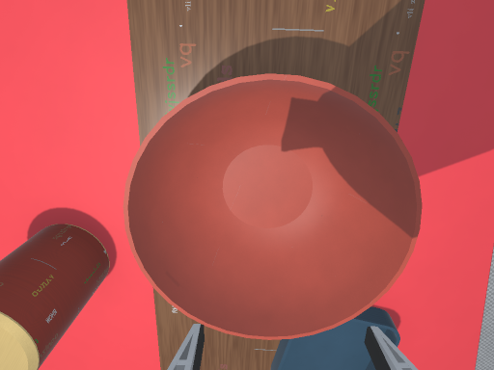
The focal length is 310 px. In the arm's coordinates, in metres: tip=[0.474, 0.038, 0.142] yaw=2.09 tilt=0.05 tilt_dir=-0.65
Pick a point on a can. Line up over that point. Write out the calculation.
Can: at (46, 291)
Spot straight below the gripper: (272, 185)
Offset right in the image ~ -0.159 m
Offset up in the image ~ -0.059 m
Image right, in the arm's axes = (cos(yaw), sin(yaw)) = (cos(2.09), sin(2.09)) = (-0.496, 0.868)
Image up, in the arm's axes = (-sin(yaw), cos(yaw)) = (-0.868, -0.496)
Move = offset right * image right + offset up * image up = -0.159 * (-0.496, 0.868) + (-0.059) * (-0.868, -0.496) = (0.130, -0.109) m
Target = tip + move = (0.474, 0.038) + (0.130, -0.109) = (0.604, -0.071) m
Distance to move = sqrt(0.130**2 + (-0.109)**2) = 0.170 m
Already lined up (within 0.02 m)? 0.170 >= 0.02, so no
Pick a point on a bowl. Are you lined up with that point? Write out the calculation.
Bowl: at (272, 206)
Spot straight below the gripper: (272, 185)
Offset right in the image ~ 0.001 m
Offset up in the image ~ -0.020 m
Image right, in the arm's axes = (cos(yaw), sin(yaw)) = (cos(2.09), sin(2.09)) = (-0.496, 0.868)
Image up, in the arm's axes = (-sin(yaw), cos(yaw)) = (-0.868, -0.496)
Move = offset right * image right + offset up * image up = 0.001 * (-0.496, 0.868) + (-0.020) * (-0.868, -0.496) = (0.017, 0.011) m
Target = tip + move = (0.474, 0.038) + (0.017, 0.011) = (0.491, 0.049) m
Distance to move = sqrt(0.017**2 + 0.011**2) = 0.02025 m
Lined up (within 0.02 m)? 0.02025 >= 0.02, so no
